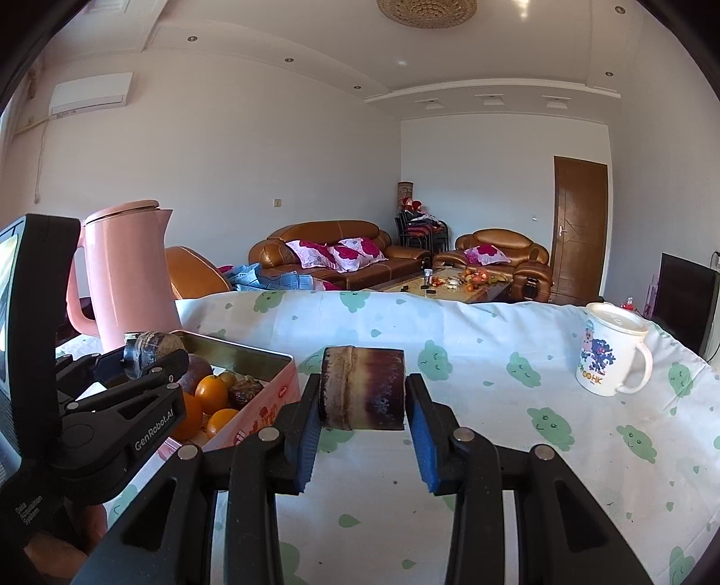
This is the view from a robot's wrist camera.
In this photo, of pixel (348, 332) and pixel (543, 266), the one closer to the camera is pixel (348, 332).
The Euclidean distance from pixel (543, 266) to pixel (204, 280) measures 136.4 in.
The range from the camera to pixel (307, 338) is 15.0 in.
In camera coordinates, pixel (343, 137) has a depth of 127.7 in.
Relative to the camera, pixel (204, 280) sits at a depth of 45.1 in.
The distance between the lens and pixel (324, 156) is 121.3 in.
